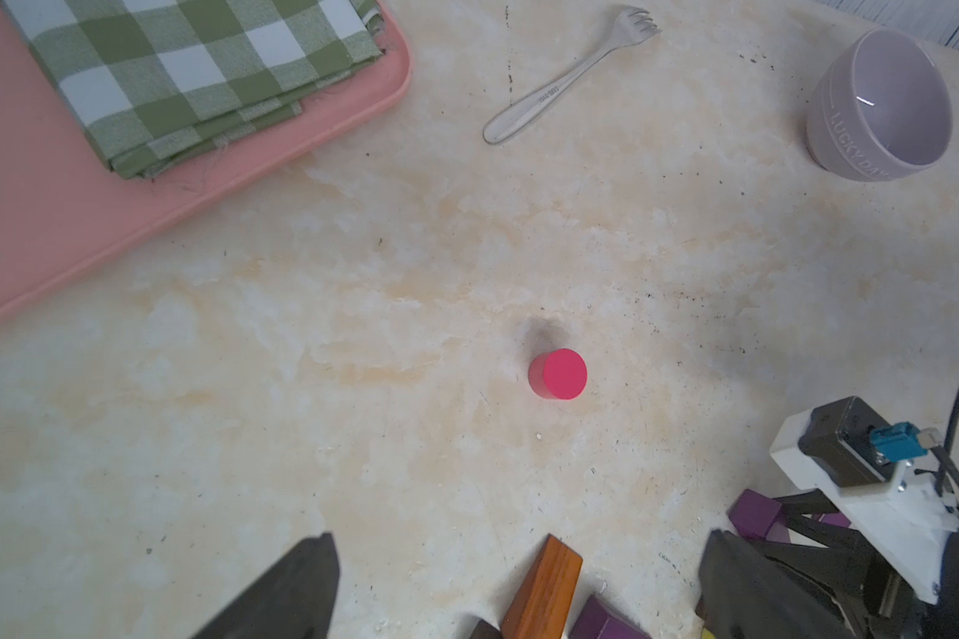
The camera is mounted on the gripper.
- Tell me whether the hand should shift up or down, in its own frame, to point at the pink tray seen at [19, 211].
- It's up.
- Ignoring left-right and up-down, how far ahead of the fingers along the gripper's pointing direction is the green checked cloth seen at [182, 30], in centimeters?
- Around 21.9cm to go.
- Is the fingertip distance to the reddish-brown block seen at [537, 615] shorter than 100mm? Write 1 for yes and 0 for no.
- 0
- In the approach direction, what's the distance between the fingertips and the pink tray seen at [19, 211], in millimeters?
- 154mm from the fingertips.
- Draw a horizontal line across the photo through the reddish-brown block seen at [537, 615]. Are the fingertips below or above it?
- The fingertips appear above the reddish-brown block seen at [537, 615] in the photo.
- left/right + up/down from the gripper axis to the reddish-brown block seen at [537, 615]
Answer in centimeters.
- Move 1.7cm to the right and 16.9cm down.
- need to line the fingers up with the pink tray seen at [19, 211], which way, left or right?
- Hmm, left.
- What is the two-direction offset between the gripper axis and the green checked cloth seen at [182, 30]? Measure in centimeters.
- Go 18.7cm to the left and 12.0cm up.
